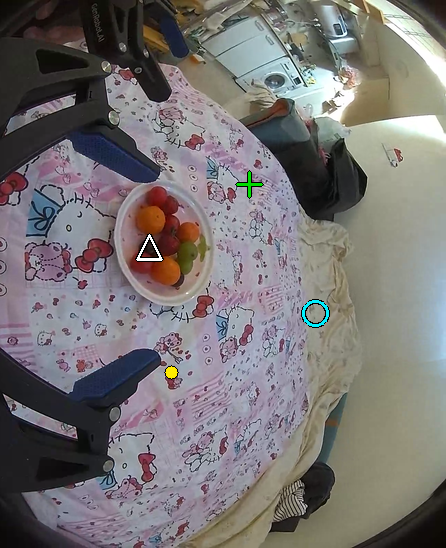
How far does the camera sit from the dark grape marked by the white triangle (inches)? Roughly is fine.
12
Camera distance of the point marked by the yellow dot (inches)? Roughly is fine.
12
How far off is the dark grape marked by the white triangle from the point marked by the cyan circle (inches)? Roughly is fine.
40
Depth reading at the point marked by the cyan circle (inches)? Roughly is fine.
41
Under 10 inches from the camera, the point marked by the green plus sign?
nope
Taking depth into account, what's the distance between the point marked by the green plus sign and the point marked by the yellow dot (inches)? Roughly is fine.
19
